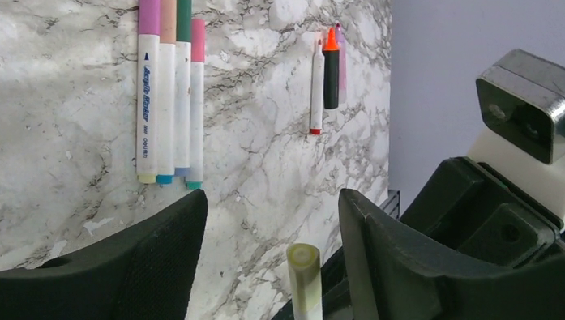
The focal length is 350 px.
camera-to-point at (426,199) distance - 18.6cm
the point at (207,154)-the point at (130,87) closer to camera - the point at (130,87)
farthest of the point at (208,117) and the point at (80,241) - the point at (208,117)
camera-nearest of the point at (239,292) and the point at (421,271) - the point at (421,271)
